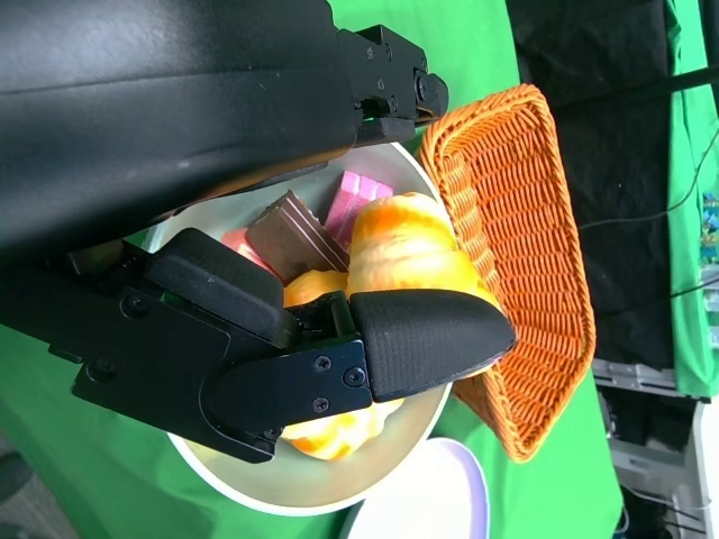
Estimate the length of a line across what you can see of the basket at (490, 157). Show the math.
True span: about 29.5 cm
Edge pixels: (486, 98), (537, 449)
Span in the image = sqrt((537 - 486)^2 + (449 - 98)^2) = 355 px
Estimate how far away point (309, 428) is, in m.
0.22
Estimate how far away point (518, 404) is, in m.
0.41
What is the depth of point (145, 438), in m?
0.25
